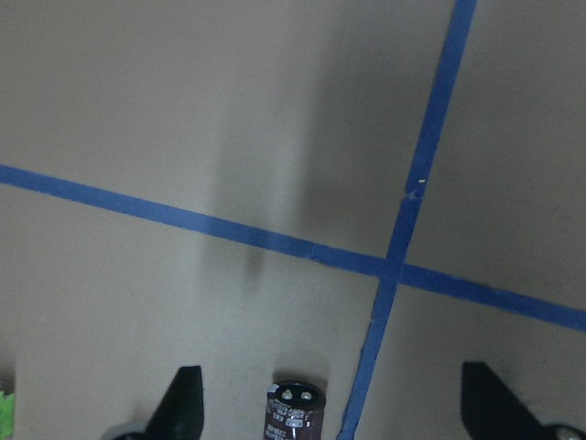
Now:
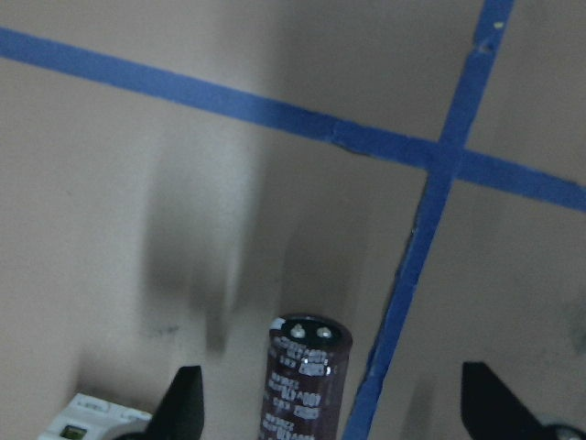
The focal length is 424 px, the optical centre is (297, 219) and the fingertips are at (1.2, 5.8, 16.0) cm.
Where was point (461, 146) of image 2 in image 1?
[402, 261]
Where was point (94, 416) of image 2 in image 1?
out of view
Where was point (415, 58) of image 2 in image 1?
[364, 202]
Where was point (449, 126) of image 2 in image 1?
[392, 247]
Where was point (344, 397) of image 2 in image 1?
out of view
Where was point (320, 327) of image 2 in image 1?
[304, 391]
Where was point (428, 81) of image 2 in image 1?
[374, 217]
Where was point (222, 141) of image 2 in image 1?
[236, 258]
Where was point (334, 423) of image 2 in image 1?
out of view
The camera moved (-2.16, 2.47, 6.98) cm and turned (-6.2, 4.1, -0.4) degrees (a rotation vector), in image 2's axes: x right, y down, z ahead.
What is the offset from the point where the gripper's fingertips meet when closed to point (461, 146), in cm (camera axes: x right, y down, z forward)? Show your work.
Same point in image 1: (402, 261)
Lens distortion: small
Without the rotation = (402, 261) rotated by (6.2, -4.1, 0.4) degrees = (370, 215)
Disparity in x = 370 - 461 = -91 px
Pixels from centre = 370 - 297 = 73 px
Depth = (focal length * move right - pixels from centre * move ahead) / disparity = (424 * (-2.16) - 73 * 6.98) / (-91) = (-915.84 - 509.54) / (-91) = -1425.38 / (-91) = 15.7 cm
Right of the camera = (x - centre x) * depth / focal length = (461 - 297) * 15.7 / 424 = 6.1 cm
Down from the camera = (y - centre y) * depth / focal length = (146 - 219) * 15.7 / 424 = -2.7 cm
Offset = (right, down, depth) - fingertips = (6.1, -2.7, 15.7) - (1.2, 5.8, 16.0) = (4.9, -8.5, -0.3) cm
Would the fingertips close on that exact spot? no
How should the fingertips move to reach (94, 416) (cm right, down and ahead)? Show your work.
Same point in image 1: out of view, so can't triangulate
Estimated depth: about 16.3 cm
Right of the camera = (x - centre x) * depth / focal length = (94 - 297) * 16.3 / 424 = -7.8 cm
Down from the camera = (y - centre y) * depth / focal length = (416 - 219) * 16.3 / 424 = 7.6 cm
Offset = (right, down, depth) - fingertips = (-7.8, 7.6, 16.3) - (1.2, 5.8, 16.0) = (-9.0, 1.8, 0.3) cm
Would the fingertips close on that exact spot? no
